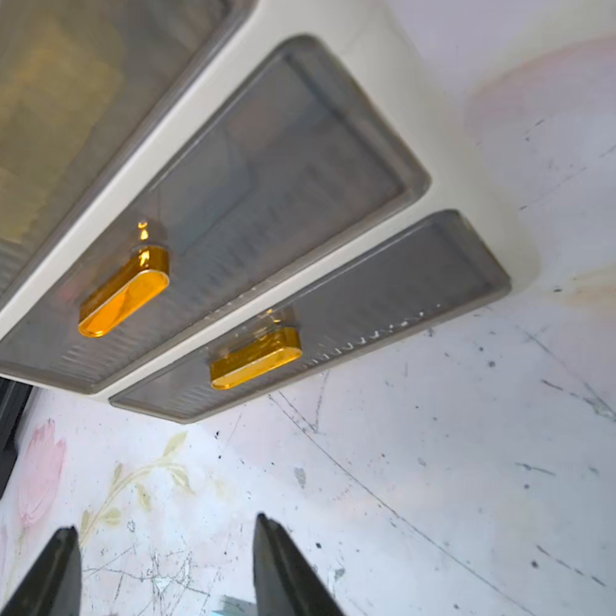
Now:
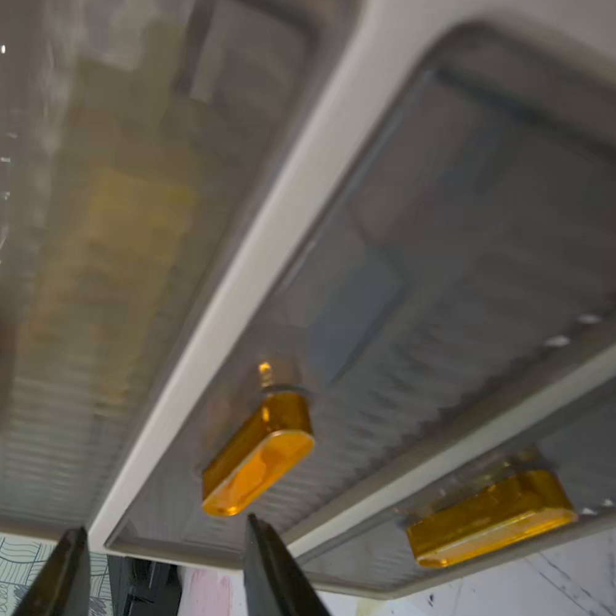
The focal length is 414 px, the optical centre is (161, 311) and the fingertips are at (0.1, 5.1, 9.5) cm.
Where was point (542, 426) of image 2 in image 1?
[295, 296]
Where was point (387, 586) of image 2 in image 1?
[189, 414]
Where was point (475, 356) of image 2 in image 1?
[278, 249]
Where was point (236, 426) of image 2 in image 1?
[116, 268]
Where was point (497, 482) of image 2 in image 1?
[268, 333]
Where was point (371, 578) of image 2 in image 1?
[180, 407]
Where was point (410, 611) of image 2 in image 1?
[202, 442]
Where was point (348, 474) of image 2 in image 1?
[184, 320]
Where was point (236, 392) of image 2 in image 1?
[121, 242]
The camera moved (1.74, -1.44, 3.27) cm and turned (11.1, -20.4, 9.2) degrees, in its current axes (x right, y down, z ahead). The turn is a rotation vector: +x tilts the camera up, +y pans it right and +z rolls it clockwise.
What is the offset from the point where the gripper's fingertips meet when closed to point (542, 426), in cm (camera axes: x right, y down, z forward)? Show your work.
Same point in image 1: (295, 296)
Lens distortion: small, but non-square pixels can throw off triangulation
Depth by eye: about 9.8 cm
Right of the camera: about 9.0 cm
Down from the camera: about 2.5 cm
From the fingertips = (right, down, depth) - fingertips = (9.0, 2.5, 9.8) - (0.1, 5.1, 9.5) = (8.9, -2.6, 0.3) cm
Between the fingers? no
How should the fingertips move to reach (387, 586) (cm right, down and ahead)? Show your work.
Same point in image 1: (189, 414)
Lens distortion: small, but non-square pixels can throw off triangulation
Depth by eye: about 18.4 cm
Right of the camera: about 10.1 cm
Down from the camera: about 11.4 cm
From the fingertips = (right, down, depth) - fingertips = (10.1, 11.4, 18.4) - (0.1, 5.1, 9.5) = (10.0, 6.3, 8.9) cm
Between the fingers? no
